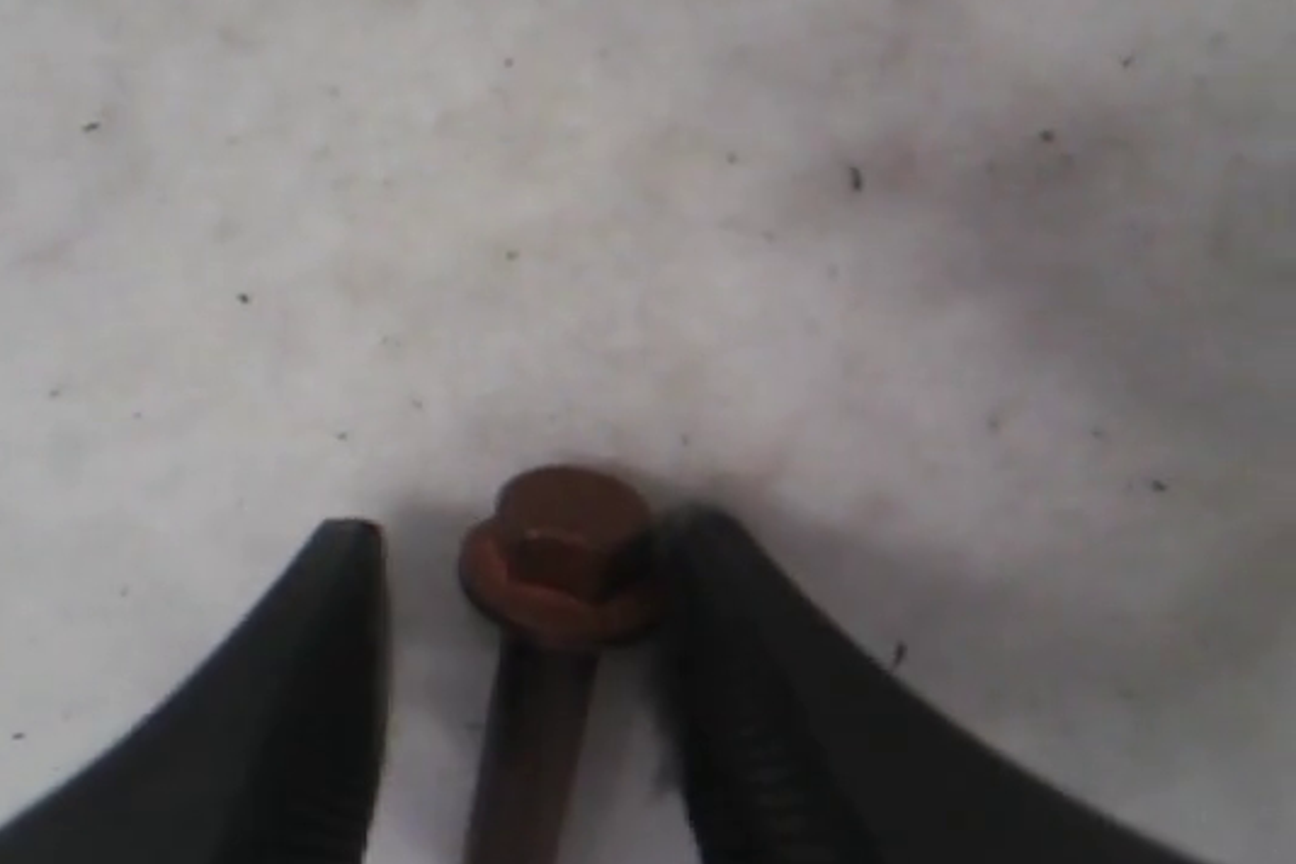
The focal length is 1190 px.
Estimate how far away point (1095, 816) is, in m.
0.068
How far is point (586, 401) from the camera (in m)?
0.116
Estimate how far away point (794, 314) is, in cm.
10.9
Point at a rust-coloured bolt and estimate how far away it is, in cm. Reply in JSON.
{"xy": [559, 566], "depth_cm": 10.5}
